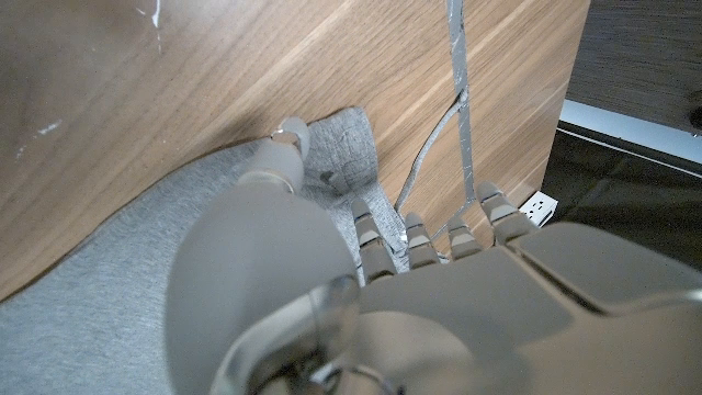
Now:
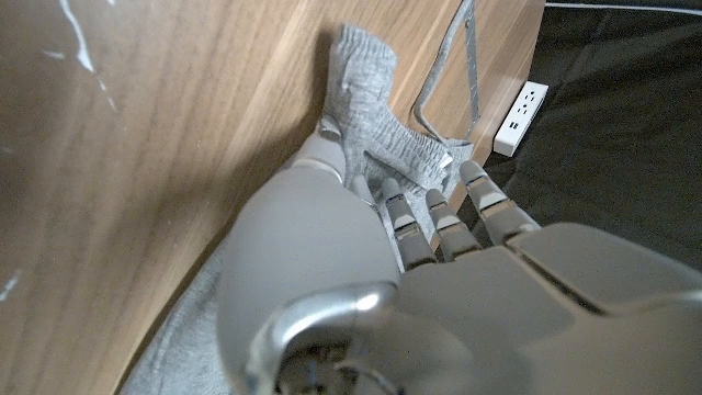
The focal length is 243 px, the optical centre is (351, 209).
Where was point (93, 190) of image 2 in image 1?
[126, 93]
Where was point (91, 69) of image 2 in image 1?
[156, 26]
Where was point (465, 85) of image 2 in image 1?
[458, 161]
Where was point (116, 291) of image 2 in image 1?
[109, 170]
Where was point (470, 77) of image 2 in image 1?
[464, 156]
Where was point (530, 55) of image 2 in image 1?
[542, 166]
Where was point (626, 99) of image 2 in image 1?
[637, 239]
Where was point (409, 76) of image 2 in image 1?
[395, 127]
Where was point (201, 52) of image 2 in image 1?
[225, 42]
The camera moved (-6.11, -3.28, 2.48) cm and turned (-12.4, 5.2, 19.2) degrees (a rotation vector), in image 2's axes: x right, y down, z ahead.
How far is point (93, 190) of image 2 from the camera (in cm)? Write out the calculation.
Match in image 1: (126, 93)
Lens distortion: small, but non-square pixels can throw off triangulation
Depth ≈ 8.8 cm
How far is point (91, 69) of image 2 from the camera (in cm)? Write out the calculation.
Match in image 1: (156, 26)
Lens distortion: small, but non-square pixels can throw off triangulation
Depth ≈ 7.5 cm
